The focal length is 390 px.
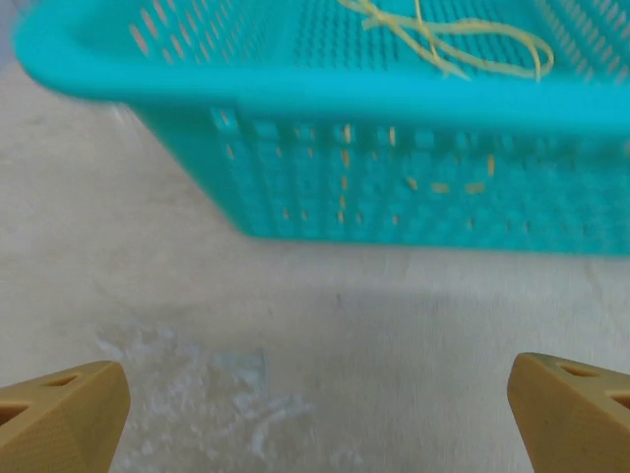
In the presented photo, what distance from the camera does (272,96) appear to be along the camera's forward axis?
0.255 ft

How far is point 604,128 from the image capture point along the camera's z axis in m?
0.07

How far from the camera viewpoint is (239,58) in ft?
0.71

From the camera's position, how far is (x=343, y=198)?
13.5 centimetres

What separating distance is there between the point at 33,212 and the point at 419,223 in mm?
193

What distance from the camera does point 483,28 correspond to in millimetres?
296

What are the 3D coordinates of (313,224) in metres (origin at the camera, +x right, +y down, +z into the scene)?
(0.001, -0.004, 0.158)

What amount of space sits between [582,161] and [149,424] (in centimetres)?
16.2

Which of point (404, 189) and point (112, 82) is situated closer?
point (112, 82)

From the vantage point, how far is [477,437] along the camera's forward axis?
134 millimetres

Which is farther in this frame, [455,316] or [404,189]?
[455,316]

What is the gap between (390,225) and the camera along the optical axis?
0.505 ft

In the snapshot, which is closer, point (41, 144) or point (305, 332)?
point (305, 332)

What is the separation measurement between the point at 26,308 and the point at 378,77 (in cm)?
17.5

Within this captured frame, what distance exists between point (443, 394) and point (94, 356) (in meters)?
0.14

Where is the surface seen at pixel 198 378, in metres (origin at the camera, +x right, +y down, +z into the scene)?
(-0.043, 0.056, 0.147)

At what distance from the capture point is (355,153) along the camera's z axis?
107mm

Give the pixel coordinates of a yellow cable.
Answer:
[463,44]
